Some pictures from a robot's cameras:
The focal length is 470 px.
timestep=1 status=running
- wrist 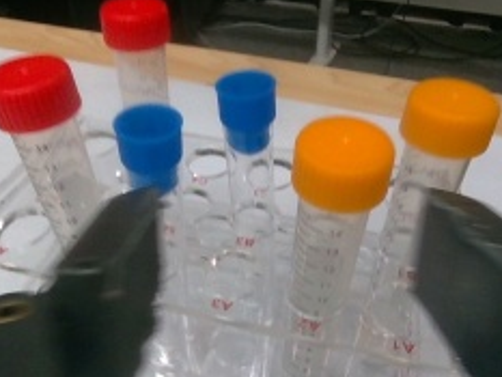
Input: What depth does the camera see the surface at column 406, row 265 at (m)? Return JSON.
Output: {"result_m": 0.138}
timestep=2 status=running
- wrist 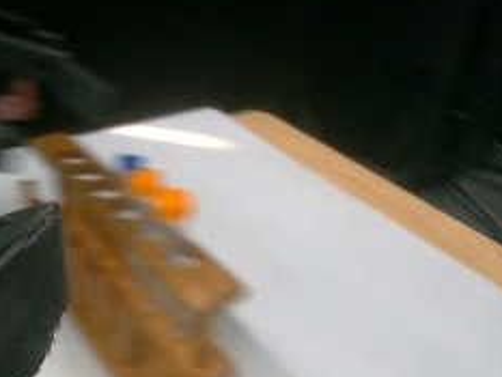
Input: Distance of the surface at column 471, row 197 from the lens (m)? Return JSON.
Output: {"result_m": 1.800}
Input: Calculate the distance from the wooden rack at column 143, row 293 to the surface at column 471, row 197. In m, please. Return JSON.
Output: {"result_m": 1.717}
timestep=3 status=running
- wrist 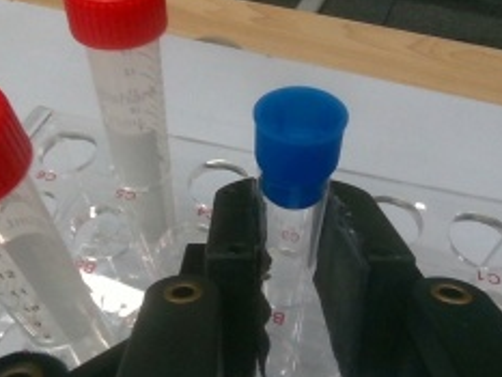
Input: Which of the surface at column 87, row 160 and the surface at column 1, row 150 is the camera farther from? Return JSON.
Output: {"result": "surface at column 87, row 160"}
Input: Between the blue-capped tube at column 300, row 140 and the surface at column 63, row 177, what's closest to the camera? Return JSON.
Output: {"result": "blue-capped tube at column 300, row 140"}
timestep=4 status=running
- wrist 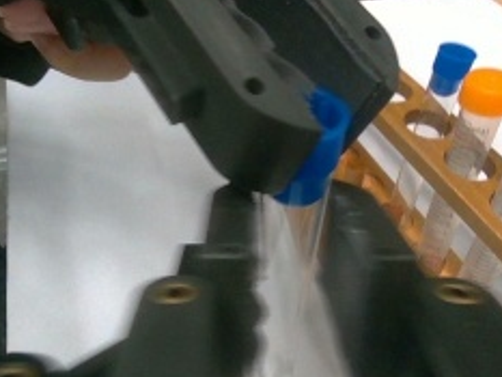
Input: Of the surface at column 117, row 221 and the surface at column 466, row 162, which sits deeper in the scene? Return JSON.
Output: {"result": "surface at column 117, row 221"}
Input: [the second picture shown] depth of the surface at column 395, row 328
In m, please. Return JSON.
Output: {"result_m": 0.369}
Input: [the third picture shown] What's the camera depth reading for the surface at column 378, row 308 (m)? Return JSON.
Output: {"result_m": 0.074}
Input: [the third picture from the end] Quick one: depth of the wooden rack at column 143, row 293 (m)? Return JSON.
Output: {"result_m": 0.351}
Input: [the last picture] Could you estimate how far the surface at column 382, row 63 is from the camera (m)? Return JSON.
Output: {"result_m": 0.078}
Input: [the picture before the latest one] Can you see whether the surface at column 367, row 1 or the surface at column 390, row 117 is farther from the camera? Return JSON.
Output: {"result": "surface at column 367, row 1"}
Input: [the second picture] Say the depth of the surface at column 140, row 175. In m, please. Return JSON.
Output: {"result_m": 0.288}
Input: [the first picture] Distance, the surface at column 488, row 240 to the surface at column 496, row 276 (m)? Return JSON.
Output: {"result_m": 0.006}
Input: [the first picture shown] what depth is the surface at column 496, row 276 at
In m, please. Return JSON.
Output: {"result_m": 0.070}
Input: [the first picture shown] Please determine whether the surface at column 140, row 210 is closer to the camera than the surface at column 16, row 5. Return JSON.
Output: {"result": true}
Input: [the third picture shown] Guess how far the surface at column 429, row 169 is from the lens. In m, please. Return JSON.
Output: {"result_m": 0.237}
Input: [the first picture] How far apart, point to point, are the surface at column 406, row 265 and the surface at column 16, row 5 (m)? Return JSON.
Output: {"result_m": 1.665}
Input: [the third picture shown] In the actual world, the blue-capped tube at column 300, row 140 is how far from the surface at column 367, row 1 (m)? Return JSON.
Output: {"result_m": 1.725}
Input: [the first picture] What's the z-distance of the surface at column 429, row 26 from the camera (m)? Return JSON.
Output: {"result_m": 1.964}
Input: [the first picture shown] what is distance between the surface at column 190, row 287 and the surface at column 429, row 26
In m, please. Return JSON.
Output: {"result_m": 2.097}
